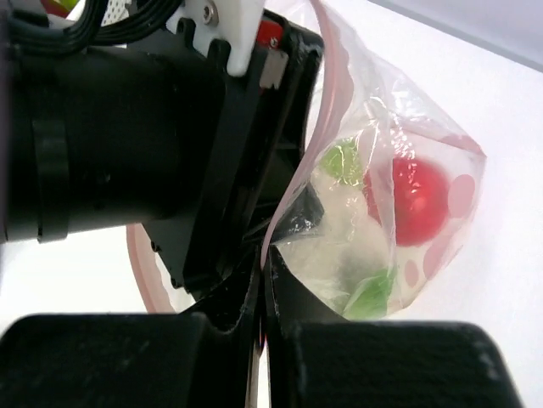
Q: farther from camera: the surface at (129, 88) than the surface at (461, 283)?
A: No
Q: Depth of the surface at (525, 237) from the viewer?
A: 16.4 inches
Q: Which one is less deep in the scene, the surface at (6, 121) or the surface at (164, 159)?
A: The surface at (6, 121)
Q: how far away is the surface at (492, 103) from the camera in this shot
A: 18.6 inches
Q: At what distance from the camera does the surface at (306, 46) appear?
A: 3.7 inches
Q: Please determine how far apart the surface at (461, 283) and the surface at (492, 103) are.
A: 10.6 inches
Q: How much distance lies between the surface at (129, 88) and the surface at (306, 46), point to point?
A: 2.0 inches
